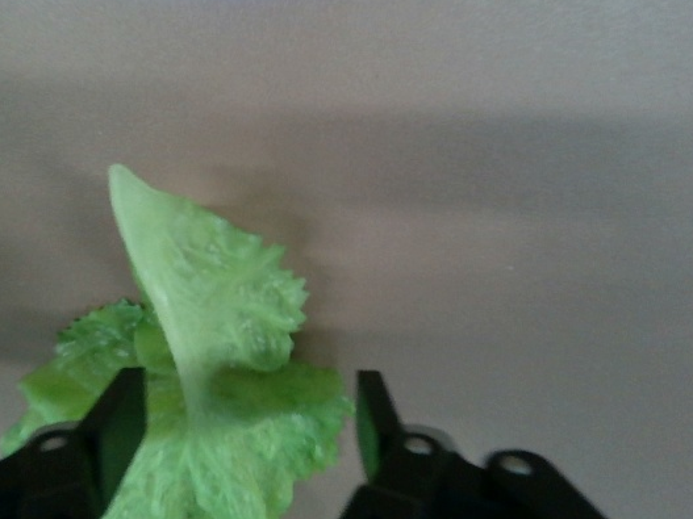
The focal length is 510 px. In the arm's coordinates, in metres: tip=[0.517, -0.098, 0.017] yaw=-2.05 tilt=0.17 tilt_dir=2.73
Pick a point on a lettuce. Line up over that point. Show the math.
Lettuce: at (212, 390)
Going straight down, the gripper lands at: (253, 393)
Offset right in the image ≈ -0.012 m
Offset up in the image ≈ 0.007 m
Image right, in the arm's axes = (cos(yaw), sin(yaw)) = (cos(-2.05), sin(-2.05)) = (-0.461, -0.887)
Image up, in the arm's axes = (-sin(yaw), cos(yaw)) = (0.887, -0.461)
Move = offset right × image right + offset up × image up = -0.012 × (-0.461, -0.887) + 0.007 × (0.887, -0.461) = (0.012, 0.007) m
New position = tip + move = (0.517, -0.098) + (0.012, 0.007) = (0.529, -0.091) m
Distance to move = √(0.012² + 0.007²) = 0.014 m
Already lined up (within 0.02 m)? 0.014 < 0.02, so yes
